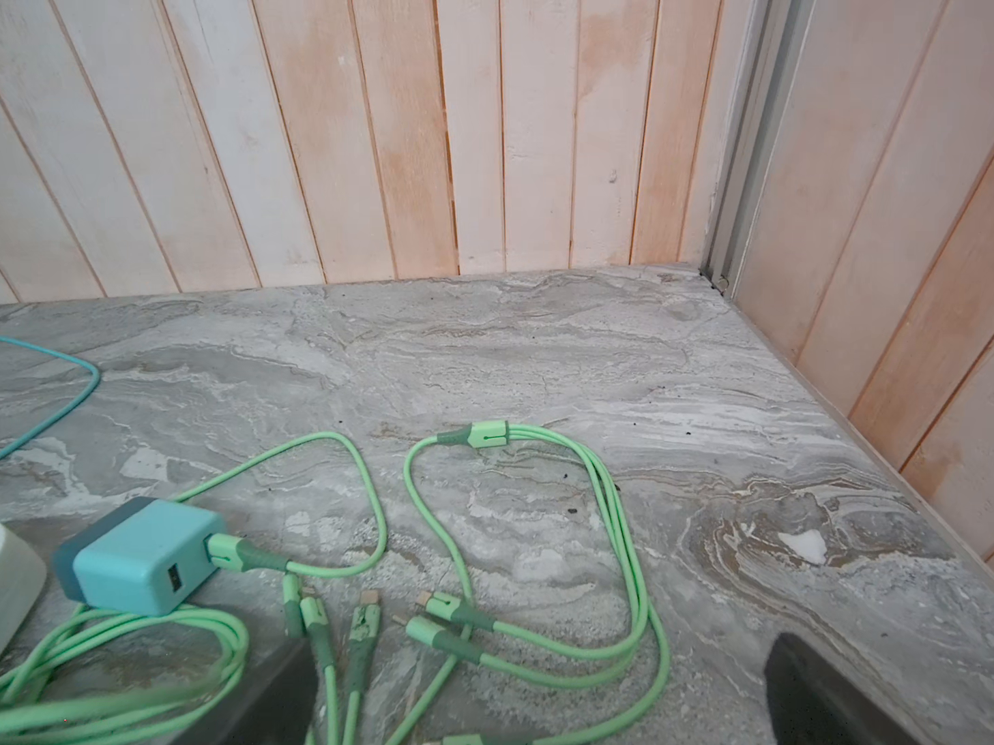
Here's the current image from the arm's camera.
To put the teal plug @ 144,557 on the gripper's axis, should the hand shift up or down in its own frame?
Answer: Down.
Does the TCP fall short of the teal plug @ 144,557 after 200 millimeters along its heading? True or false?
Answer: False.
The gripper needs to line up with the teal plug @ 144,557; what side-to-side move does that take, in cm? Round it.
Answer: 15 centimeters to the left.
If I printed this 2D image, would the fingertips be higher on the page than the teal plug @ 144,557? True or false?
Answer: False.
